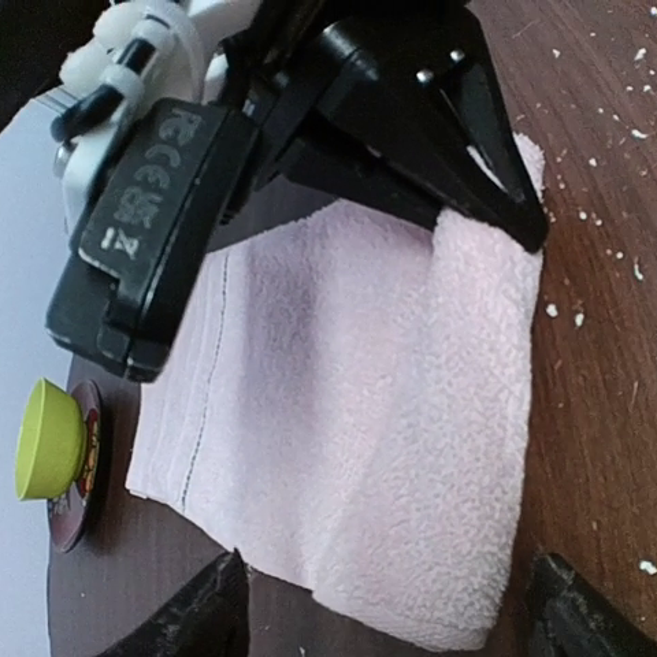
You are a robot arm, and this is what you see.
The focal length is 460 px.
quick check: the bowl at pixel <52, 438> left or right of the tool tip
Left
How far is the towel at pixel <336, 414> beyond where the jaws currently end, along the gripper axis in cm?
Around 8 centimetres
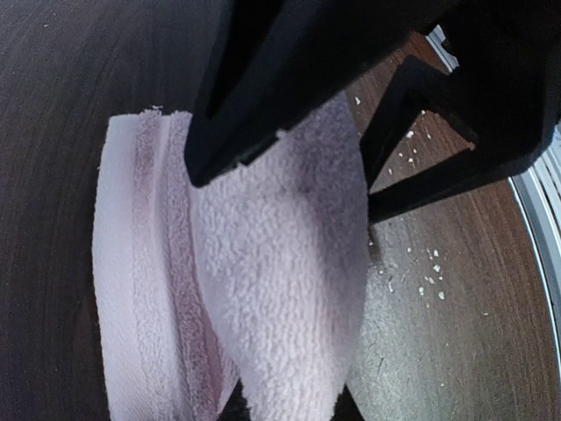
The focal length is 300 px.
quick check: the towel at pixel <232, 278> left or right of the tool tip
Left
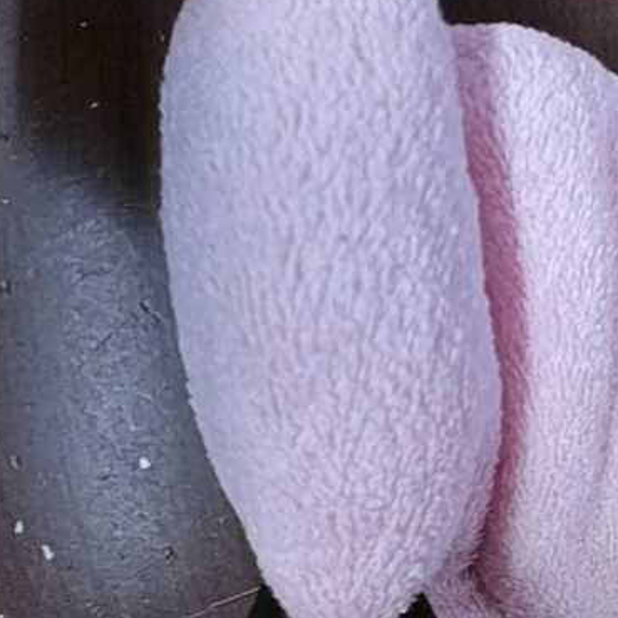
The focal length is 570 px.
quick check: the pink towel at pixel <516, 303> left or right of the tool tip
Right
